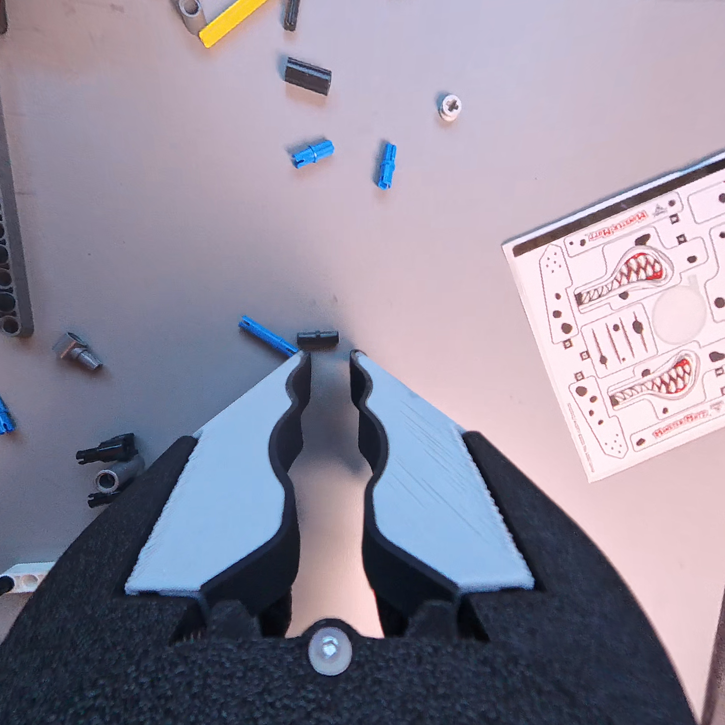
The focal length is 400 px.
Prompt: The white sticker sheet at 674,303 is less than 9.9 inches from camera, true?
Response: yes

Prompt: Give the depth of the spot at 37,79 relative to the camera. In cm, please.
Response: 14.1 centimeters

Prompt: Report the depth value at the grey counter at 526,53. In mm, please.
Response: 170 millimeters

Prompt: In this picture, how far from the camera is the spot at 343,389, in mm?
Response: 157 millimeters

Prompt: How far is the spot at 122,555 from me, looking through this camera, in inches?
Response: 2.4 inches

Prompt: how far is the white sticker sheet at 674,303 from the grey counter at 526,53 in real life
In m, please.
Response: 0.116 meters

